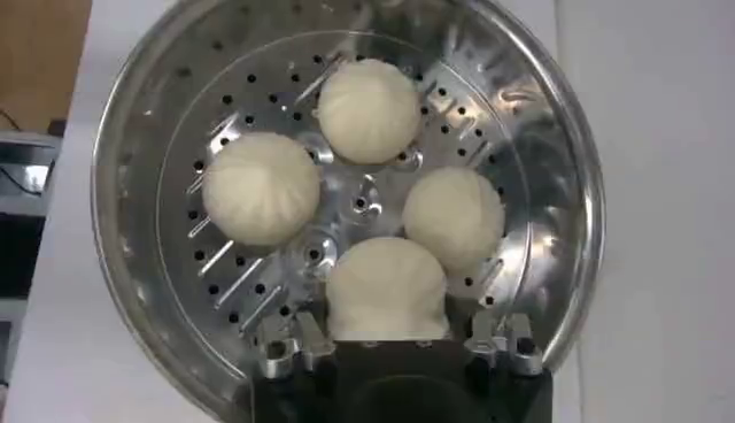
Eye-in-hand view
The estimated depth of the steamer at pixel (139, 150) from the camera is 21.8cm.
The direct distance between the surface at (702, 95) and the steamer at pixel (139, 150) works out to 68.5cm.
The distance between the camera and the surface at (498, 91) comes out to 28.4cm.
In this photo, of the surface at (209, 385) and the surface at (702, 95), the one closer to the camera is the surface at (209, 385).
